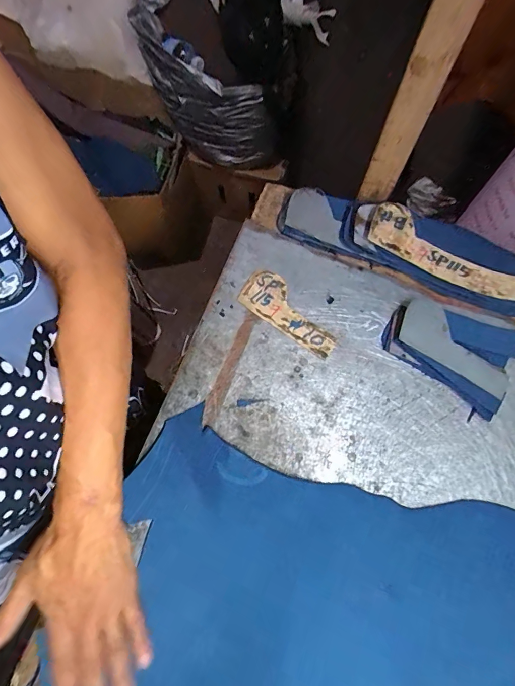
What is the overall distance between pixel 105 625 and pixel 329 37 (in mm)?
1186

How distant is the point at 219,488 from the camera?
40.3cm

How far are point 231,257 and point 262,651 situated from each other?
0.417 metres

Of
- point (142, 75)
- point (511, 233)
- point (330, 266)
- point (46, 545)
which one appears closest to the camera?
point (46, 545)

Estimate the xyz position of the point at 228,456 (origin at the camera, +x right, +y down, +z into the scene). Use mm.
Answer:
(-31, 121, 410)

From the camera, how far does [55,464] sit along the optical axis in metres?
0.320

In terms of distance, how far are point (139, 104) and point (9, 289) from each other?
1.457 meters

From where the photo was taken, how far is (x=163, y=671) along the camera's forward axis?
0.348 meters

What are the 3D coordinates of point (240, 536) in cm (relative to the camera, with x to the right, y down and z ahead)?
(-1.7, 19.4, 38.8)

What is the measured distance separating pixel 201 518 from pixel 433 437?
0.869 ft

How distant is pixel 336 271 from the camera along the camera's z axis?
480mm

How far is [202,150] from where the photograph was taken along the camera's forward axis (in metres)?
1.294

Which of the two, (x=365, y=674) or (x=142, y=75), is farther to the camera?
(x=142, y=75)

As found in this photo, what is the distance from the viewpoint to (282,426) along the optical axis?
0.426 metres

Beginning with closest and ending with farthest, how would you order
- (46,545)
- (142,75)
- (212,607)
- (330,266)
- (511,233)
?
(46,545) → (212,607) → (330,266) → (511,233) → (142,75)

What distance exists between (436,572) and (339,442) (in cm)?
15.1

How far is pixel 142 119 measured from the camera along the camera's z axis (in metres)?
1.431

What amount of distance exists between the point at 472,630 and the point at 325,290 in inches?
14.60

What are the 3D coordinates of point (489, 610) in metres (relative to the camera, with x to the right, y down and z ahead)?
(0.222, 0.256, 0.369)

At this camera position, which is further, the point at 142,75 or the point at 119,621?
the point at 142,75

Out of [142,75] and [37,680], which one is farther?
[142,75]

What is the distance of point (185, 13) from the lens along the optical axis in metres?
1.150

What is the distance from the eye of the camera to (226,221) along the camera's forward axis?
1564 mm
